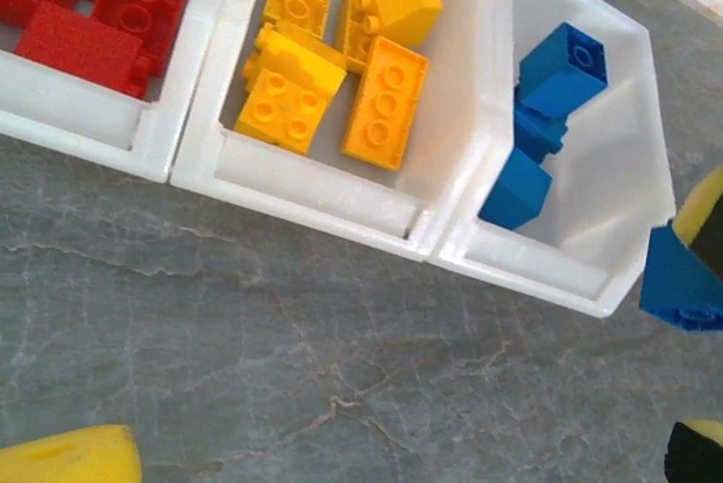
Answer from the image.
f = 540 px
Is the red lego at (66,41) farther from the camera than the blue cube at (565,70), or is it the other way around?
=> The blue cube.
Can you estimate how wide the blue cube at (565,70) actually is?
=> About 0.053 m.
